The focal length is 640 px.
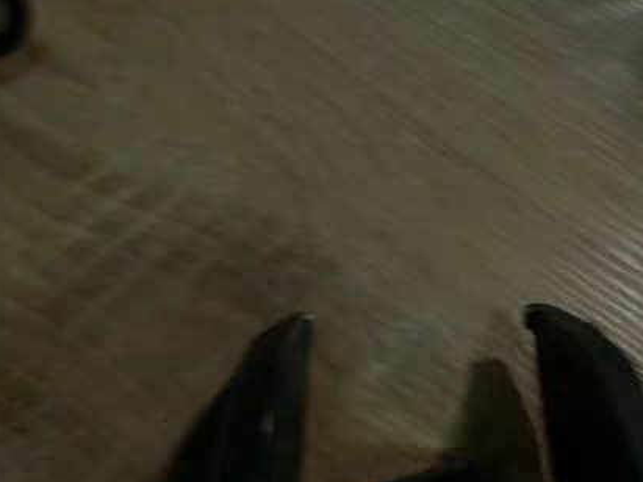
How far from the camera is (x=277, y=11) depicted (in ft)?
0.59

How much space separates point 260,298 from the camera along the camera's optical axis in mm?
130

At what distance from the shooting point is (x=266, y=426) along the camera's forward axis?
8.0cm

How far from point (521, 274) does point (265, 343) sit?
2.49 inches

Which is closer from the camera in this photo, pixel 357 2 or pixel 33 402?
pixel 33 402

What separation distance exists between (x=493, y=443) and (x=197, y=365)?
57mm

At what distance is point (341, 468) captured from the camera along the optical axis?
0.365 feet

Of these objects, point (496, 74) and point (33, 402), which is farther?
point (496, 74)

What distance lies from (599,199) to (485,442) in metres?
0.07

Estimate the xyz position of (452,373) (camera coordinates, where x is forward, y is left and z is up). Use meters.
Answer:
(0.120, -0.025, -0.025)

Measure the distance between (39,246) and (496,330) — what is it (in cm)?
9.7

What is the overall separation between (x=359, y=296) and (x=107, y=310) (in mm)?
50

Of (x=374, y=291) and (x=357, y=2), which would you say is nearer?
(x=374, y=291)

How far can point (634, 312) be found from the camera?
12.8 cm

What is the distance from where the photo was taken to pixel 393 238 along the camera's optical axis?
138mm

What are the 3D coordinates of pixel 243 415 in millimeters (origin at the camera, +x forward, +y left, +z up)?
(81, 10, -22)

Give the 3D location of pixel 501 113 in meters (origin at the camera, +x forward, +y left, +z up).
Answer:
(0.158, -0.046, 0.032)

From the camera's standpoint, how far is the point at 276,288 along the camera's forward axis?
0.13 metres

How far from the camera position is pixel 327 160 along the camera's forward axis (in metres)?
0.15

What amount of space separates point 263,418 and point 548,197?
0.305 ft

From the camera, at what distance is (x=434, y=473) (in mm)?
95
